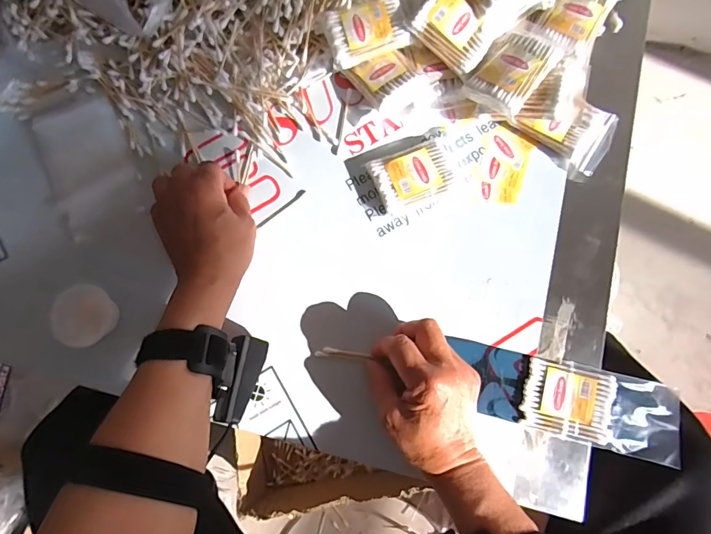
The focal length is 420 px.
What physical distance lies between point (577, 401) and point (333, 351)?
0.218 meters

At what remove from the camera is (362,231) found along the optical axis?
405mm

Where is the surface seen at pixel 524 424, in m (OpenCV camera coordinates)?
(0.148, 0.137, 0.366)

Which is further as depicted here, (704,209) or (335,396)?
(704,209)

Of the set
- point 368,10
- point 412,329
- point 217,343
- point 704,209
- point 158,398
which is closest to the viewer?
point 158,398

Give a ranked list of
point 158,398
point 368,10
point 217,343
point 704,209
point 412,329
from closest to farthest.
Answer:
point 158,398, point 217,343, point 412,329, point 368,10, point 704,209

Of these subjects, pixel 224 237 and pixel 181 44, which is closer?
pixel 224 237

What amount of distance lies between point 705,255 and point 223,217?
974 millimetres

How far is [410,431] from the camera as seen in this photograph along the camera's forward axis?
1.053 feet

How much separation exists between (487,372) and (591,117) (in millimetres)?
261

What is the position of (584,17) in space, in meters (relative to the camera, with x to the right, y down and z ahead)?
(0.216, -0.236, 0.396)

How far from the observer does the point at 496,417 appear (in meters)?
0.370

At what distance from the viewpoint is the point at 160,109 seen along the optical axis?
42.3 centimetres

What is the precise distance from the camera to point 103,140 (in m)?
0.421

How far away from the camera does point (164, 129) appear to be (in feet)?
1.381

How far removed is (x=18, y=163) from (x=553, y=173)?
0.542 meters

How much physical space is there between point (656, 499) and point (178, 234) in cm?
45.3

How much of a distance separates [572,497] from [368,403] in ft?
0.619

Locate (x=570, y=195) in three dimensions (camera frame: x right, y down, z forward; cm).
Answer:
(20.8, -6.9, 40.5)

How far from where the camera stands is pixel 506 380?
1.232 feet

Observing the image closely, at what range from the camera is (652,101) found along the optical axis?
941 mm

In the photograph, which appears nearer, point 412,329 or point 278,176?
point 412,329

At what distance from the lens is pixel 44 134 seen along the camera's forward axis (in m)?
0.418
